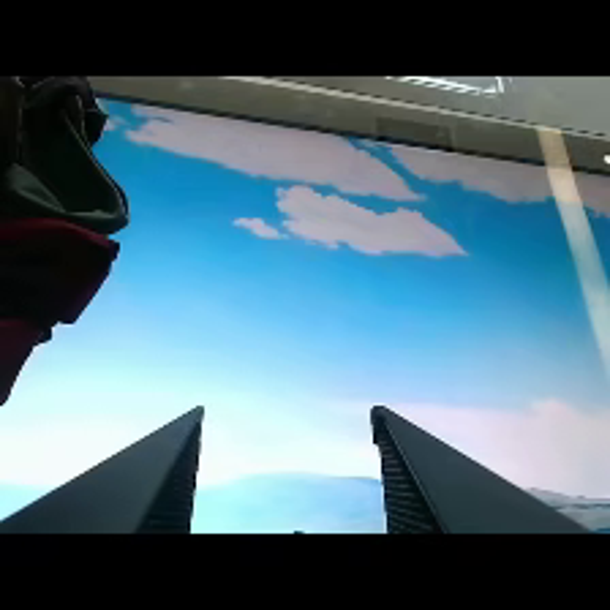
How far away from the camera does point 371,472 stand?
61.0 centimetres

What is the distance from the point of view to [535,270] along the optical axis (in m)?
0.769

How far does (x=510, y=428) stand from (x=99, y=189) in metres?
0.495

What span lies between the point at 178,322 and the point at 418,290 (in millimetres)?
265

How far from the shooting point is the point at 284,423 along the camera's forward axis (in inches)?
24.29

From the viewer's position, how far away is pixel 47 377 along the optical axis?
0.592 metres

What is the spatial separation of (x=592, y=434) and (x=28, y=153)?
66.3 cm

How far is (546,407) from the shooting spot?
68.2 cm

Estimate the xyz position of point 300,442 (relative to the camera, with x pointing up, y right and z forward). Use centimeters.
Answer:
(-11.8, 1.5, 61.1)

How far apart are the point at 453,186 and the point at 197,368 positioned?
40.5 centimetres

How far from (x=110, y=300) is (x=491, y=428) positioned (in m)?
0.400

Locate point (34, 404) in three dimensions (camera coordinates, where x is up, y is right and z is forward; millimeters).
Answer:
(-78, -221, 576)

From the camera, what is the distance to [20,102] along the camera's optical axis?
0.691m

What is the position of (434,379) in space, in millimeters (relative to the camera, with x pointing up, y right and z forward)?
(-65, 153, 671)

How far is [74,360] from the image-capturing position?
0.604 m

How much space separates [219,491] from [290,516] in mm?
65

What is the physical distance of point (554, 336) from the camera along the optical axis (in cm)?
72.8

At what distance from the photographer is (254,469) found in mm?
589
